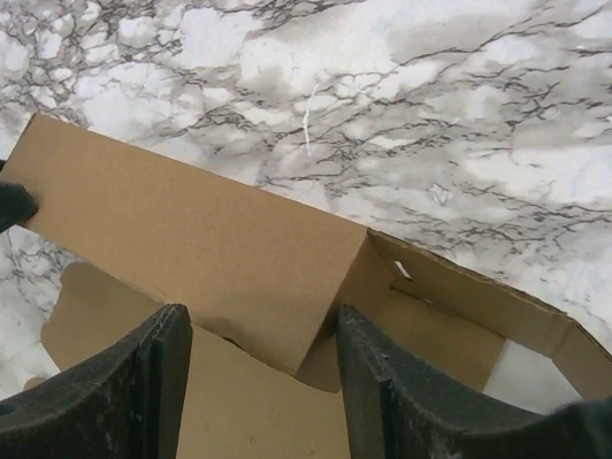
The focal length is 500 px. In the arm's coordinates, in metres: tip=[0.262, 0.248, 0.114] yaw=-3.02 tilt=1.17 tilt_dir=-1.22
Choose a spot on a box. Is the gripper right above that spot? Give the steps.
Box: at (192, 239)
Going straight down, the gripper lands at: (264, 317)
Offset right in the image ≈ -0.028 m
Offset up in the image ≈ 0.028 m
Image right, in the arm's axes = (cos(yaw), sin(yaw)) = (cos(-3.02), sin(-3.02)) = (-0.993, -0.121)
Image up, in the arm's axes = (-sin(yaw), cos(yaw)) = (0.121, -0.993)
Move = offset right × image right + offset up × image up = -0.028 × (-0.993, -0.121) + 0.028 × (0.121, -0.993) = (0.031, -0.024) m
Target = tip + move = (0.262, 0.248) + (0.031, -0.024) = (0.293, 0.224) m
Length of the move = √(0.031² + (-0.024)²) = 0.039 m
Lined up (within 0.02 m)? 0.039 ≥ 0.02, so no
